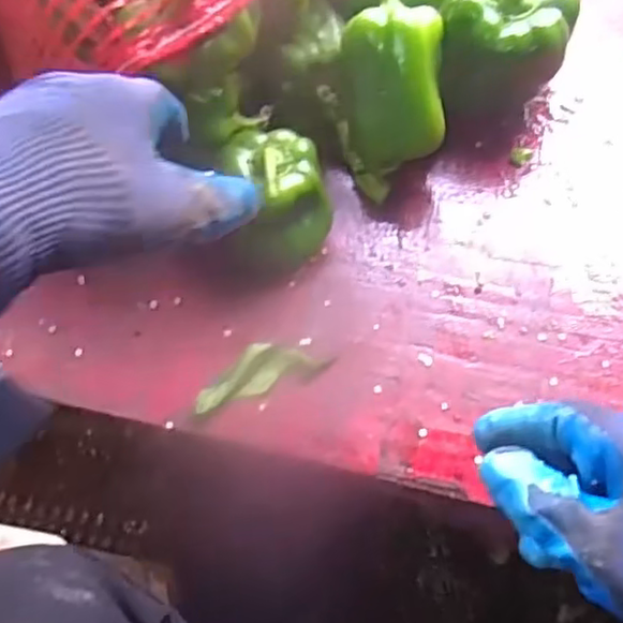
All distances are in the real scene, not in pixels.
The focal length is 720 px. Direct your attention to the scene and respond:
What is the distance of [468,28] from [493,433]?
27.7 centimetres

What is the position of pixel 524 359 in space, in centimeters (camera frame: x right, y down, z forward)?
(14.0, 3.2, 46.3)

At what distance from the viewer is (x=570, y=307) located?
1.559 feet

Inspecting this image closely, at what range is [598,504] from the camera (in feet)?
0.940

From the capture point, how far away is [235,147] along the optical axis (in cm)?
47.8

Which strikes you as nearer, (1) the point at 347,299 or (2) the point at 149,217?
(2) the point at 149,217

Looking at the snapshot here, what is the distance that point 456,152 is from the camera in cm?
53.1

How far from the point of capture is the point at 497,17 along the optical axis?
468 mm

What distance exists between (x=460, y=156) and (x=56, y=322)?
30.8 centimetres

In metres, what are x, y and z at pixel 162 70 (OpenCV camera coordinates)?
(-0.077, -0.125, 0.392)

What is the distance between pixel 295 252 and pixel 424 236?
9.1 cm

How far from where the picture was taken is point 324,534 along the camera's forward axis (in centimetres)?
76.2

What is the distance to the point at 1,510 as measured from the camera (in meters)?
0.825

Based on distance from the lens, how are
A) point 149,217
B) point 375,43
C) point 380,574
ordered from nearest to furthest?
point 149,217 → point 375,43 → point 380,574

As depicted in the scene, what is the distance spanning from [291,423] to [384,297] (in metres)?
0.106

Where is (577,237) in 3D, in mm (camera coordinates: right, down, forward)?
(187, -52, 495)

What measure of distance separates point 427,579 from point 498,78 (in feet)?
1.649

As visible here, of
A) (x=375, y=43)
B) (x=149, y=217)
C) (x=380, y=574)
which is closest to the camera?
(x=149, y=217)

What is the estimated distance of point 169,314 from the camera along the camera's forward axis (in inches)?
20.01

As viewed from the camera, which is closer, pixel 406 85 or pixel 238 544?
pixel 406 85

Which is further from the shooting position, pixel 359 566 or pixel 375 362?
pixel 359 566

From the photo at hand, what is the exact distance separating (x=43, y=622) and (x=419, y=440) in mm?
232

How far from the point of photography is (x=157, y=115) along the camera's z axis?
12.96 inches
